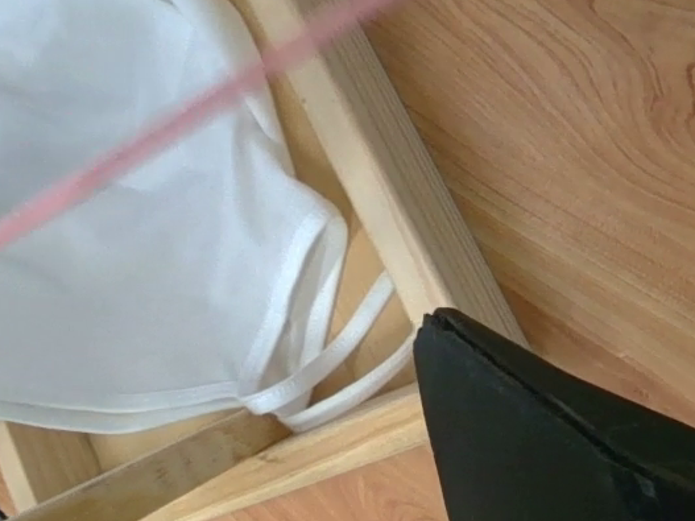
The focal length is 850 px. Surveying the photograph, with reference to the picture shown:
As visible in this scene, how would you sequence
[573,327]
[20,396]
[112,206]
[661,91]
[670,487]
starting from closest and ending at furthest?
[670,487] < [661,91] < [573,327] < [20,396] < [112,206]

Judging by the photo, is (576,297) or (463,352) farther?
(576,297)

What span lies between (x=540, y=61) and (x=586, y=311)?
91 mm

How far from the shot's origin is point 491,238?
33.2 centimetres

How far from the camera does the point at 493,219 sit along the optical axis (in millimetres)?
331

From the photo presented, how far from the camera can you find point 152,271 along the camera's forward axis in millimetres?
374

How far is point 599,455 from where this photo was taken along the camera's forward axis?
0.289 ft

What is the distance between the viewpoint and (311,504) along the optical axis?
37.7 centimetres

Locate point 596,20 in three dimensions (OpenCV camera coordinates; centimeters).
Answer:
(8.4, -8.3, 30.8)

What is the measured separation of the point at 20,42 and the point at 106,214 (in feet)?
0.33

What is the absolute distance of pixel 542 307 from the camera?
328mm

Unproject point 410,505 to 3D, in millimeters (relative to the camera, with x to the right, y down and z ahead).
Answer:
(23, 98, 358)

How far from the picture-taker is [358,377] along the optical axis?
13.95 inches

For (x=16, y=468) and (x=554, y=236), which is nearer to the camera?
(x=554, y=236)

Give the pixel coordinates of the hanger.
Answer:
(347, 23)

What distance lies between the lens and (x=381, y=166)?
29.2cm

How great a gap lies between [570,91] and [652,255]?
6.2 centimetres

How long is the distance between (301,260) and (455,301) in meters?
0.07
